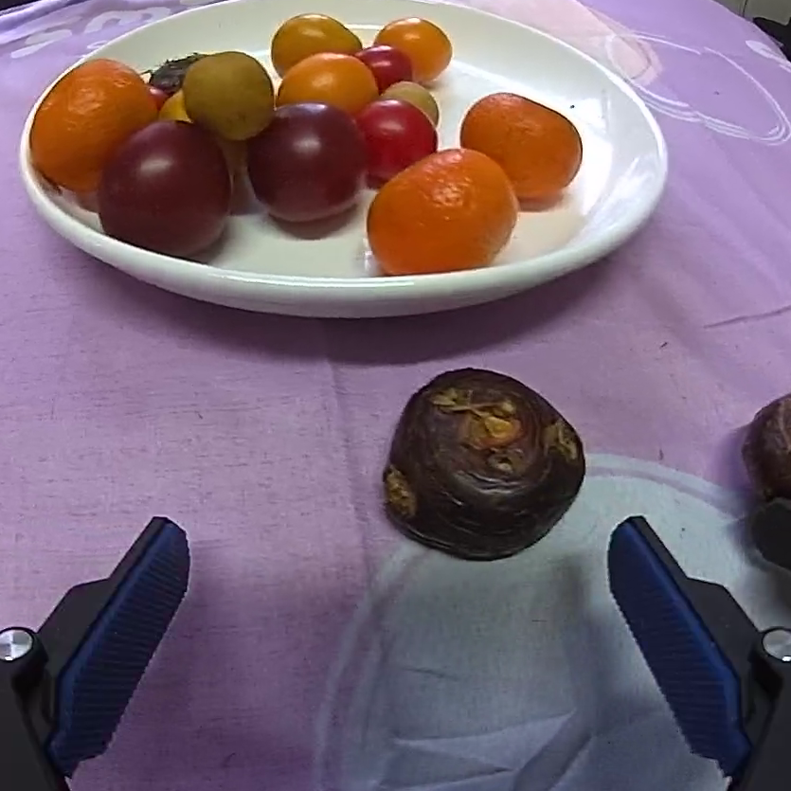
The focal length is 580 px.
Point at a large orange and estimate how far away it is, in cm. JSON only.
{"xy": [444, 215], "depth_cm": 14.6}
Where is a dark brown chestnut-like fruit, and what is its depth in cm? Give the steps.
Position in the image: (487, 467)
Opposite edges: (397, 426), (566, 510)
Span in the image = sqrt((566 - 397)^2 + (510 - 426)^2) = 189 px
Real span: about 4.2 cm
Distance from the camera = focal length * real span / span in the image = 580 * 4.2 / 189 = 12.9 cm
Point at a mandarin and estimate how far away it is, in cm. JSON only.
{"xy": [534, 142], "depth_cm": 18.1}
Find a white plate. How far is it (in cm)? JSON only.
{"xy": [492, 61], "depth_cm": 27.2}
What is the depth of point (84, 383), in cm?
14.7
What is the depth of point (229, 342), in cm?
16.0
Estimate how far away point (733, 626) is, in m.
0.073
